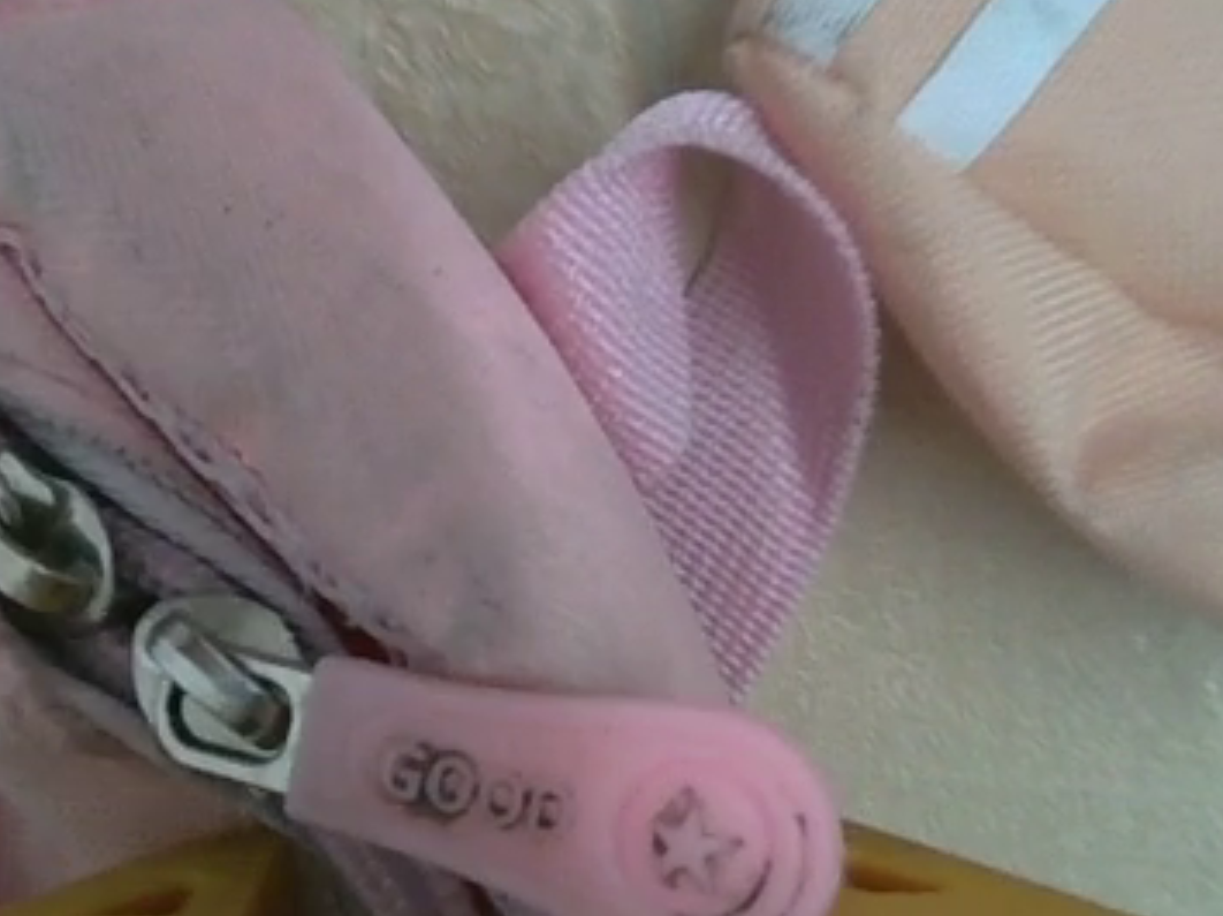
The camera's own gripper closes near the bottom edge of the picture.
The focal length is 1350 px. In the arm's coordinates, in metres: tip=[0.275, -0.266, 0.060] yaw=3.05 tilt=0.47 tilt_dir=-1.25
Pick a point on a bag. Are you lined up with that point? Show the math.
Bag: at (1172, 19)
Where the gripper would land: (505, 873)
Offset right in the image ≈ 0.049 m
Offset up in the image ≈ 0.062 m
Image right, in the arm's axes = (cos(yaw), sin(yaw)) = (cos(3.05), sin(3.05)) = (-0.996, 0.091)
Image up, in the arm's axes = (-sin(yaw), cos(yaw)) = (-0.091, -0.996)
Move = offset right × image right + offset up × image up = 0.049 × (-0.996, 0.091) + 0.062 × (-0.091, -0.996) = (-0.054, -0.057) m
Target = tip + move = (0.275, -0.266) + (-0.054, -0.057) = (0.221, -0.323) m
Length of the move = √((-0.054)² + (-0.057)²) = 0.079 m
Lined up (within 0.02 m)? 0.079 ≥ 0.02, so no
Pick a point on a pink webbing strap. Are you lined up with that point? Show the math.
Pink webbing strap: at (720, 347)
Where the gripper would land: (505, 873)
Offset right in the image ≈ 0.014 m
Offset up in the image ≈ 0.036 m
Image right, in the arm's axes = (cos(yaw), sin(yaw)) = (cos(3.05), sin(3.05)) = (-0.996, 0.091)
Image up, in the arm's axes = (-sin(yaw), cos(yaw)) = (-0.091, -0.996)
Move = offset right × image right + offset up × image up = 0.014 × (-0.996, 0.091) + 0.036 × (-0.091, -0.996) = (-0.017, -0.035) m
Target = tip + move = (0.275, -0.266) + (-0.017, -0.035) = (0.258, -0.301) m
Length of the move = √((-0.017)² + (-0.035)²) = 0.039 m
Lined up (within 0.02 m)? 0.039 ≥ 0.02, so no
